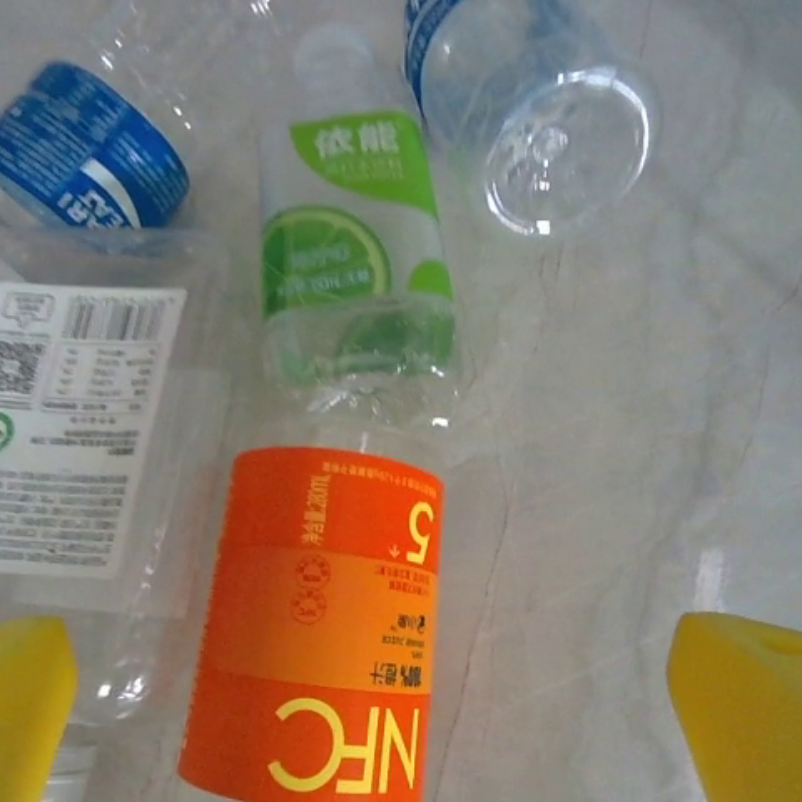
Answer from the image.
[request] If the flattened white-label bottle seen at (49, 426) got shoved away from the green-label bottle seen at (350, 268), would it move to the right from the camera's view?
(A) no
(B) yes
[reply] (A)
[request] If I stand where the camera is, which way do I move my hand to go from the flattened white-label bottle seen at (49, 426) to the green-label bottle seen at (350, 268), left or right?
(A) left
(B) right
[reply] (B)
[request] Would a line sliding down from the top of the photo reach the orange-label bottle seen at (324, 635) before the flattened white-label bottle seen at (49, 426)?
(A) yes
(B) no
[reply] (B)
